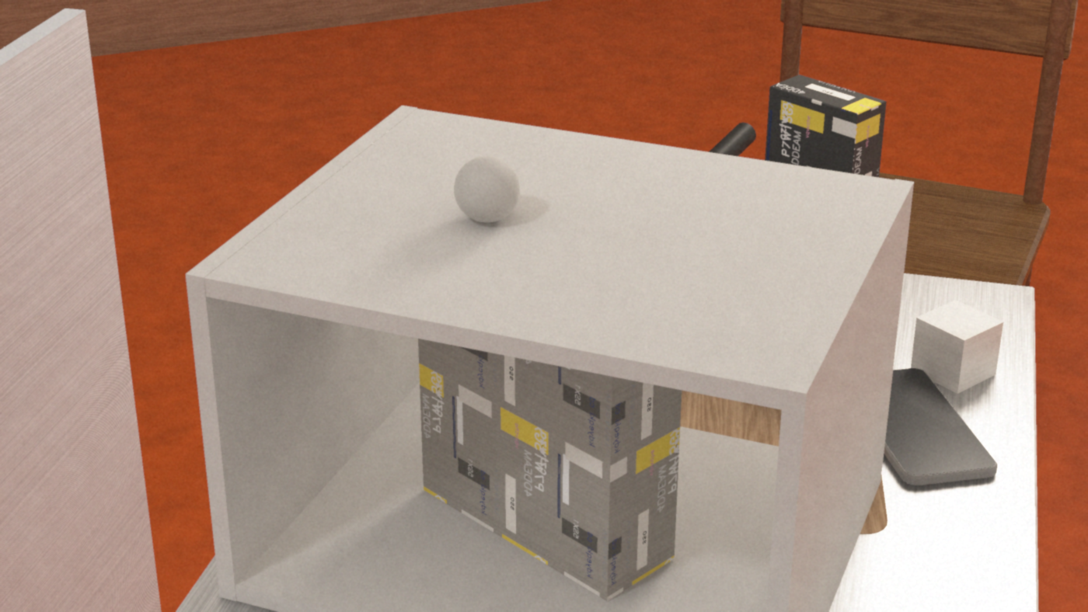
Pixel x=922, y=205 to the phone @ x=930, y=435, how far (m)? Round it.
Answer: about 1.3 metres
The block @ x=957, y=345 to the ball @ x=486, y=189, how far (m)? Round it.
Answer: about 0.5 metres
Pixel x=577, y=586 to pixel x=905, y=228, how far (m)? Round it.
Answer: about 0.3 metres
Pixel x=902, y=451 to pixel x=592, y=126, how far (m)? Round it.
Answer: about 2.9 metres
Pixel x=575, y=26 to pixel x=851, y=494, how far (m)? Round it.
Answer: about 3.7 metres
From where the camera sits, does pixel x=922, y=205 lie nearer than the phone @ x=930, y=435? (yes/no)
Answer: no
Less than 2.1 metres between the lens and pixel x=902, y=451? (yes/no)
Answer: yes
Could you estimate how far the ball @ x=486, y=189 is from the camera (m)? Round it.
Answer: about 1.0 metres
